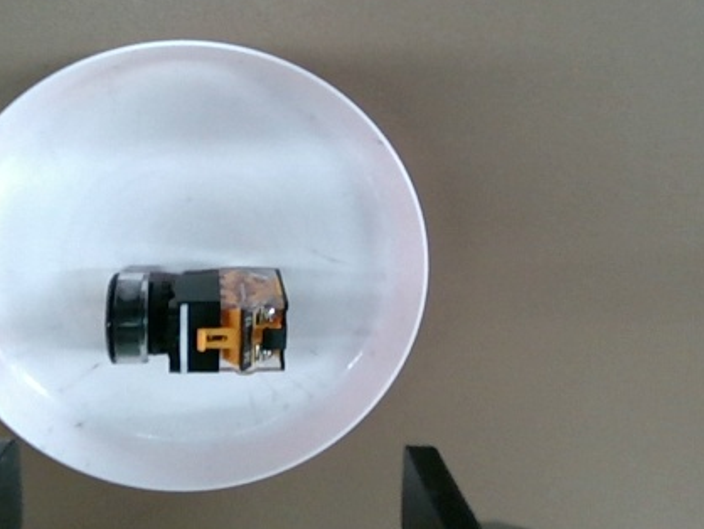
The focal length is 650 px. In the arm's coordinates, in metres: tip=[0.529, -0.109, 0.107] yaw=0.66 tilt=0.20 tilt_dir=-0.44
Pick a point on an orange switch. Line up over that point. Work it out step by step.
Orange switch: pixel (201, 317)
Spot straight below the gripper: (207, 327)
Offset right in the image ≈ -0.002 m
Offset up in the image ≈ 0.004 m
Image right, in the arm's axes = (cos(yaw), sin(yaw)) = (cos(0.66), sin(0.66)) = (0.790, 0.613)
Image up, in the arm's axes = (-sin(yaw), cos(yaw)) = (-0.613, 0.790)
Move = offset right × image right + offset up × image up = -0.002 × (0.790, 0.613) + 0.004 × (-0.613, 0.790) = (-0.004, 0.002) m
Target = tip + move = (0.529, -0.109) + (-0.004, 0.002) = (0.525, -0.107) m
Length of the move = √((-0.004)² + 0.002²) = 0.004 m
Lined up before moving (within 0.02 m)? 0.004 < 0.02, so yes
